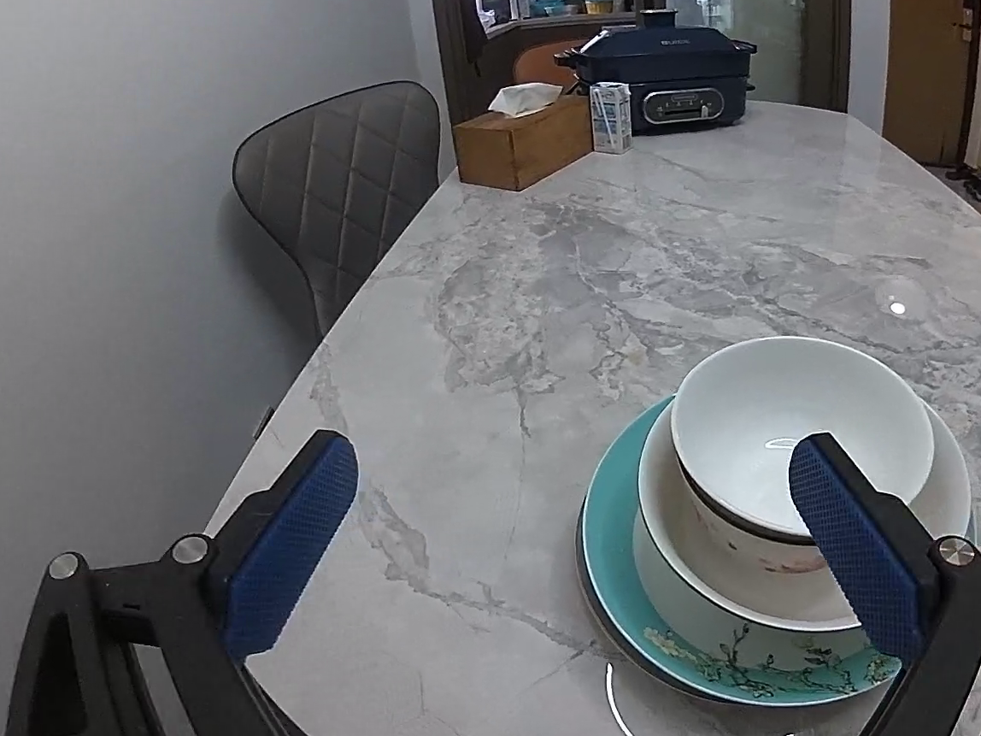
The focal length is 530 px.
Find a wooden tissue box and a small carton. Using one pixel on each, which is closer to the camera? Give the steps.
Wooden tissue box: pixel (523, 137), depth ≈ 71.0 cm
Small carton: pixel (612, 118), depth ≈ 80.0 cm
Comparison: 71.0 < 80.0
Answer: wooden tissue box
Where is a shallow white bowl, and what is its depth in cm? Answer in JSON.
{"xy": [760, 595], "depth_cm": 18.3}
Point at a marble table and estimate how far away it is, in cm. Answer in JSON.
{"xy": [673, 269], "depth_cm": 51.1}
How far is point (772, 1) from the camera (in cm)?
181.0
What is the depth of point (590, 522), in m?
0.238
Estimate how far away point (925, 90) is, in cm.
257.9
